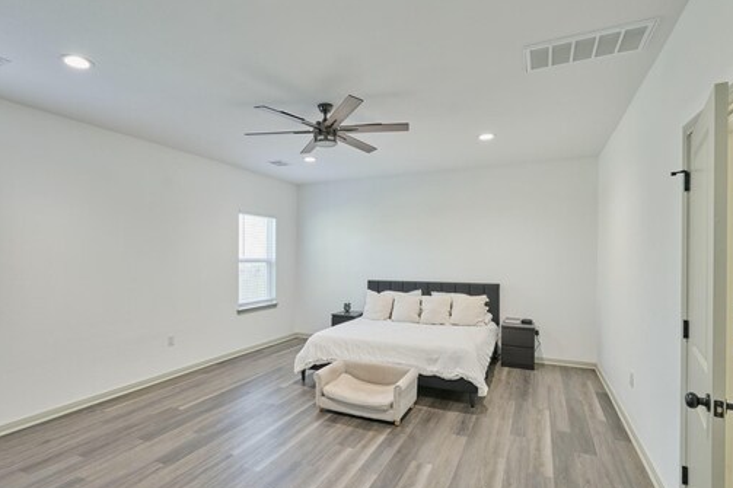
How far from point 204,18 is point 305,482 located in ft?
9.32

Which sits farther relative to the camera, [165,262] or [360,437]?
[165,262]

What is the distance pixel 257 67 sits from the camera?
2.73 m

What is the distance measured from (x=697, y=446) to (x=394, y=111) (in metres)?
2.98

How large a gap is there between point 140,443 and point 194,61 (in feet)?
9.38

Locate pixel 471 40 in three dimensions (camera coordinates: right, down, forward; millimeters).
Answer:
(610, -1197, 2443)

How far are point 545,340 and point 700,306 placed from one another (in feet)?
12.9

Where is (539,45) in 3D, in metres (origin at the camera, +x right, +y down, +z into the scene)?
(1.04, -1.19, 2.52)

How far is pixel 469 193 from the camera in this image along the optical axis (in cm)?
596

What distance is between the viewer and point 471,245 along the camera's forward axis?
5.92 meters

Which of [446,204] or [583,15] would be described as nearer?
[583,15]

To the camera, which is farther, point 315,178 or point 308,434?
point 315,178

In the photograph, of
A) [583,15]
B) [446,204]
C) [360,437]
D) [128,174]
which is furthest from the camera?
[446,204]

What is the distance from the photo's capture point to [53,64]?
2628 millimetres

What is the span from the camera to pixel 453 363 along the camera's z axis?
3847 millimetres

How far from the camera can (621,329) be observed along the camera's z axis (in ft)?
12.3

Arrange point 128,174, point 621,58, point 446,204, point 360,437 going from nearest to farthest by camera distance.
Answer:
1. point 621,58
2. point 360,437
3. point 128,174
4. point 446,204

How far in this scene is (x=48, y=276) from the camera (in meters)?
3.47

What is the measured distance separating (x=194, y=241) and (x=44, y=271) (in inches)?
68.2

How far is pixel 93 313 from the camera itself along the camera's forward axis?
3829 mm

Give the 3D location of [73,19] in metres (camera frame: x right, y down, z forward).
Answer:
(-1.59, -1.21, 2.14)

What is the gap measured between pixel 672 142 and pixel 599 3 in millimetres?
912

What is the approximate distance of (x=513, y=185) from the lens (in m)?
5.73
